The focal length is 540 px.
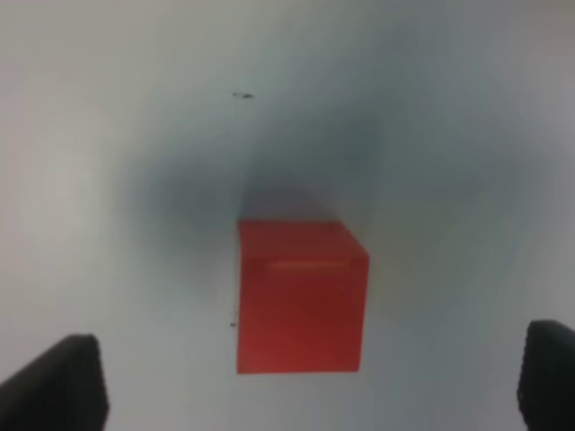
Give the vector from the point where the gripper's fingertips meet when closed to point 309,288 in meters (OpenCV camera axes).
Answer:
(0.003, -0.008, 0.053)

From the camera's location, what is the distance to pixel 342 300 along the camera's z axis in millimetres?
175

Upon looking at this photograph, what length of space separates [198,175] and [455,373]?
13.6cm

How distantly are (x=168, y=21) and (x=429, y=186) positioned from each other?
0.114 m

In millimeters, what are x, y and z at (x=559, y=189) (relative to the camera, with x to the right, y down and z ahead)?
(110, -12, 219)

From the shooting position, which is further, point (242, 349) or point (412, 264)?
point (412, 264)

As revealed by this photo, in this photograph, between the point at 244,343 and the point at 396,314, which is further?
the point at 396,314

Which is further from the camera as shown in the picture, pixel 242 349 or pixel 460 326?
pixel 460 326

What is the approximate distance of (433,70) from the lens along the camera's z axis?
0.202 meters

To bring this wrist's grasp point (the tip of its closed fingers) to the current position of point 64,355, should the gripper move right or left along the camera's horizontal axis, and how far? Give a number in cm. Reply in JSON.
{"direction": "left", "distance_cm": 4.7}

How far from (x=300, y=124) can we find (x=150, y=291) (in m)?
0.085

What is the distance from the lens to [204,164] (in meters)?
0.198

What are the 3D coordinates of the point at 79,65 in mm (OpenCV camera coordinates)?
(-70, -52, 186)

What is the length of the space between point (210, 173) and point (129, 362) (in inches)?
3.15

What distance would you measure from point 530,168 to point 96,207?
0.167 m

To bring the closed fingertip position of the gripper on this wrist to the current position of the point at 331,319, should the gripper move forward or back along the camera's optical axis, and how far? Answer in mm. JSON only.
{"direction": "forward", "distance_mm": 56}

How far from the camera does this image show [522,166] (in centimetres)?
21.5

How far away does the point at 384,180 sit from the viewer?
0.685ft

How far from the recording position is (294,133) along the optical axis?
0.657ft

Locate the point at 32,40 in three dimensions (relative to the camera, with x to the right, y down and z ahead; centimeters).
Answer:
(-8.4, -5.9, 18.2)

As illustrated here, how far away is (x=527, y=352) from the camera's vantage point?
0.383ft

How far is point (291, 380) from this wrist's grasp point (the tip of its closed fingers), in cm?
10.8

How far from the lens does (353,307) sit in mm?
176

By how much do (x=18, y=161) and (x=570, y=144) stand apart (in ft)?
0.679

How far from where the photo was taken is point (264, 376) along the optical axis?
8.67 inches
